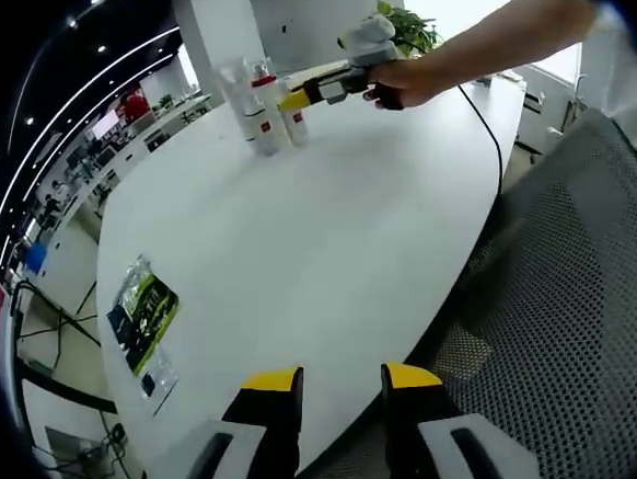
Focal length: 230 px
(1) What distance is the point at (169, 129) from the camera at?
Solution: Around 321.4 centimeters
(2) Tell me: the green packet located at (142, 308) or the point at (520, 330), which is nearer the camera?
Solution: The point at (520, 330)
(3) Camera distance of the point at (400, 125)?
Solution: Around 35.7 centimeters
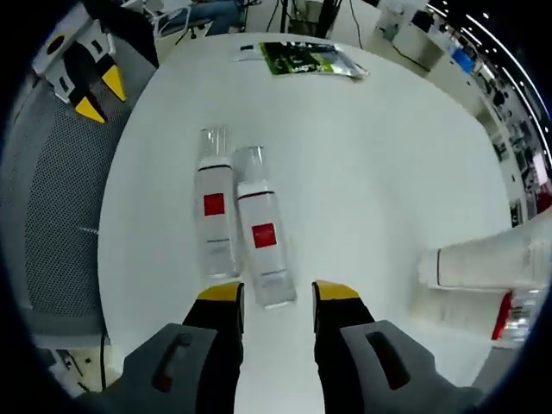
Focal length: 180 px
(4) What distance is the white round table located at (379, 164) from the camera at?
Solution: Around 17.8 centimeters
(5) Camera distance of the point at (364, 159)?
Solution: Around 17.7 centimeters
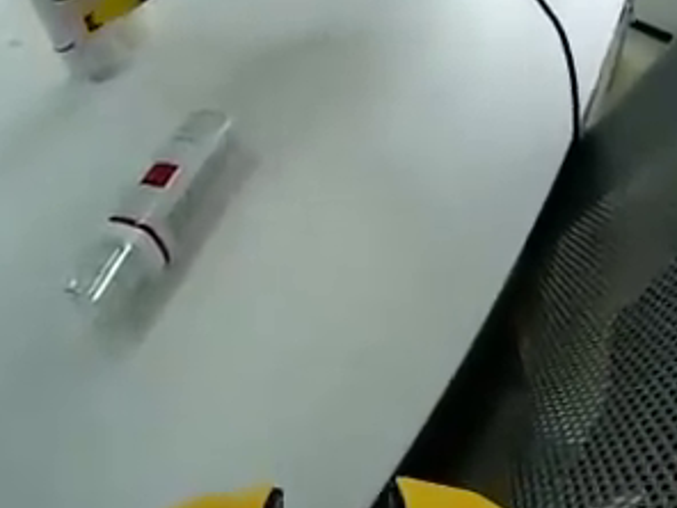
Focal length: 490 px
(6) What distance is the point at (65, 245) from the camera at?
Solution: Around 23.0 centimeters
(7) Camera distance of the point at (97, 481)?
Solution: Around 15.4 centimeters
